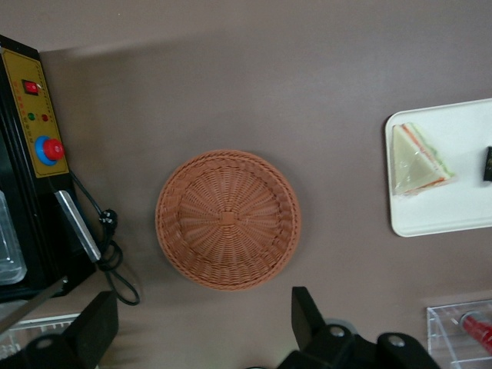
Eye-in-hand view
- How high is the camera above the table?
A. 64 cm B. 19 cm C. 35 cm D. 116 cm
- A
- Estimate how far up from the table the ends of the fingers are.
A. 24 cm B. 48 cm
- B
